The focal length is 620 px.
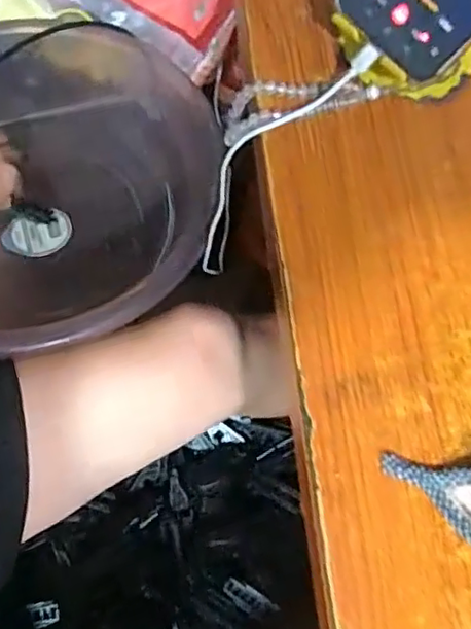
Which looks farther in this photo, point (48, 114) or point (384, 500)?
point (48, 114)

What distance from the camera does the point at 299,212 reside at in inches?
14.17

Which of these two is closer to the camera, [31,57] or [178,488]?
[178,488]

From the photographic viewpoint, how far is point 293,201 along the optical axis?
1.189 ft

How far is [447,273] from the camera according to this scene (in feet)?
1.18

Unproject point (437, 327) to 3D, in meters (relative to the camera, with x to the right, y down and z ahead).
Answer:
(0.111, 0.006, 0.350)

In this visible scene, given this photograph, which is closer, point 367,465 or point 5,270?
point 367,465

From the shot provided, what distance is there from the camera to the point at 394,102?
0.39 metres

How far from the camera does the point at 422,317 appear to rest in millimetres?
350

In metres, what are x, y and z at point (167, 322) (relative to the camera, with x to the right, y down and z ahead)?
(-0.055, 0.005, 0.481)

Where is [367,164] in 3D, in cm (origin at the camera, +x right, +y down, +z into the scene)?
(8.0, -9.3, 37.7)

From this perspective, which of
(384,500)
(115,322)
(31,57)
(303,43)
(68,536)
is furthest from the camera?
(31,57)

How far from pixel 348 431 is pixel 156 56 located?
1.455 ft

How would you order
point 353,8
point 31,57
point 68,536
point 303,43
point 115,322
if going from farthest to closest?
point 31,57
point 68,536
point 115,322
point 303,43
point 353,8

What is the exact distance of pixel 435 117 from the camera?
397mm

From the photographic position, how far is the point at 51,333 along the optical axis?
467mm

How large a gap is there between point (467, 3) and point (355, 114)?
3.34 inches

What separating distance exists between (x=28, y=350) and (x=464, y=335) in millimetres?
305

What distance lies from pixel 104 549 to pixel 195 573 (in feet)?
0.30

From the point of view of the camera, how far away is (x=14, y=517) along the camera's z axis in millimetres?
467

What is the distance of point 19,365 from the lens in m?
0.46

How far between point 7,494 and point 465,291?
1.169 feet

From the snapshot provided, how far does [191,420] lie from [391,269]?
211 millimetres
